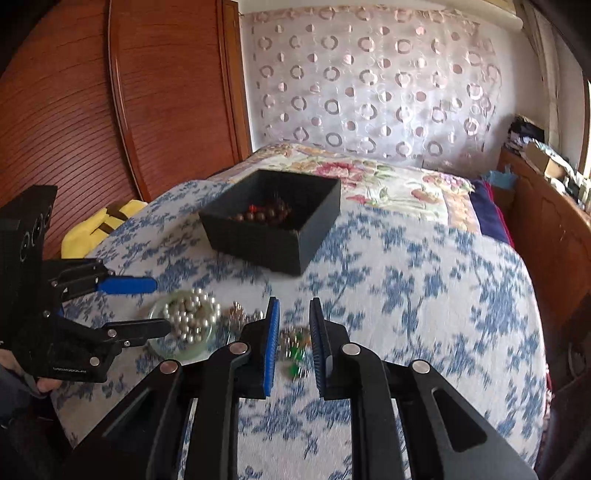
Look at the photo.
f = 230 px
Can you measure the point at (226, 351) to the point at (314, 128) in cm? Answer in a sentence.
A straight line from the point at (226, 351) to the point at (314, 128) would be 224.0 cm long.
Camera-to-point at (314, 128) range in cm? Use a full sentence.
The distance from the camera to the point at (314, 128) comes out to 195.8 cm.
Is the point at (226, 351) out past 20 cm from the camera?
No.
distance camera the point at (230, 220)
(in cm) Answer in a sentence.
The range from the camera to the point at (230, 220) is 22.3 cm.
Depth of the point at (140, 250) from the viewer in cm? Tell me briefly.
The depth of the point at (140, 250) is 29.2 cm.
